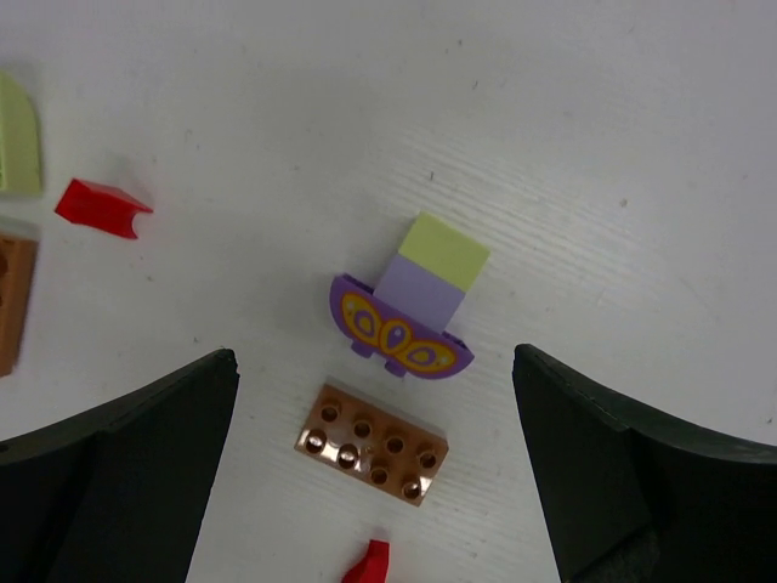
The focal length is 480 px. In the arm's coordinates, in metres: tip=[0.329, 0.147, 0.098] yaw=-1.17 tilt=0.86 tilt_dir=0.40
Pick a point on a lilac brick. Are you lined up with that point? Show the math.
Lilac brick: at (408, 288)
Going straight down, the gripper lands at: (378, 342)
Gap right in the picture ≈ 0.011 m
Gap up in the picture ≈ 0.021 m
Picture right, in the arm's axes = (cos(yaw), sin(yaw)) = (cos(-1.17), sin(-1.17)) = (0.390, -0.921)
Picture up, in the arm's axes = (-sin(yaw), cos(yaw)) = (0.921, 0.390)
Move = gap right × picture right + gap up × picture up = 0.011 × (0.390, -0.921) + 0.021 × (0.921, 0.390) = (0.024, -0.002) m
Target = tip + move = (0.329, 0.147) + (0.024, -0.002) = (0.353, 0.145) m
Length of the move = √(0.024² + (-0.002)²) = 0.024 m
Lined up (within 0.02 m)? 0.024 ≥ 0.02, so no
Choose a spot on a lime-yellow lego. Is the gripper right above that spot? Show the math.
Lime-yellow lego: at (20, 158)
Going straight down, the gripper lands at: (378, 342)
Gap right in the picture ≈ -0.151 m
Gap up in the picture ≈ 0.079 m
Picture right, in the arm's axes = (cos(yaw), sin(yaw)) = (cos(-1.17), sin(-1.17)) = (0.390, -0.921)
Picture up, in the arm's axes = (-sin(yaw), cos(yaw)) = (0.921, 0.390)
Move = gap right × picture right + gap up × picture up = -0.151 × (0.390, -0.921) + 0.079 × (0.921, 0.390) = (0.014, 0.170) m
Target = tip + move = (0.329, 0.147) + (0.014, 0.170) = (0.343, 0.317) m
Length of the move = √(0.014² + 0.170²) = 0.171 m
Lined up (within 0.02 m)? 0.171 ≥ 0.02, so no
